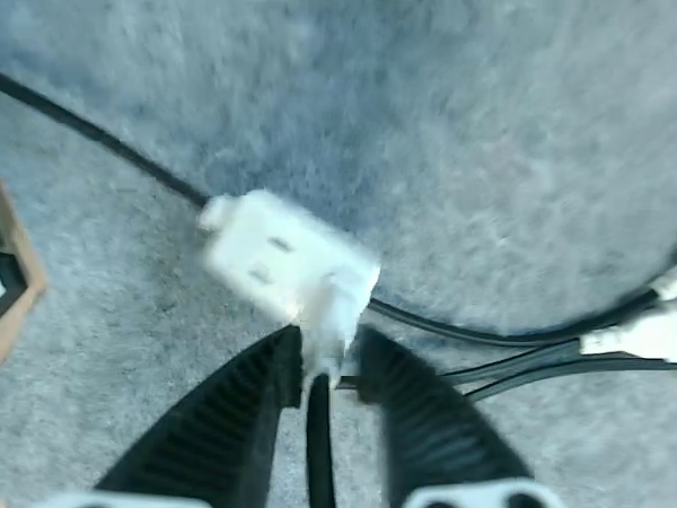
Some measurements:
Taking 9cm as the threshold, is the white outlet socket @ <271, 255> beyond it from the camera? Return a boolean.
True

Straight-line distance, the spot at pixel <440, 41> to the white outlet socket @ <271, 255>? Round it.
10cm

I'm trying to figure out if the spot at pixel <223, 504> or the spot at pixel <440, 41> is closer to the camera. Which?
The spot at pixel <223, 504>

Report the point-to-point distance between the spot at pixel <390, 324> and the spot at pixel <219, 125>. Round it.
10cm

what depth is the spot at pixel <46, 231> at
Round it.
19cm

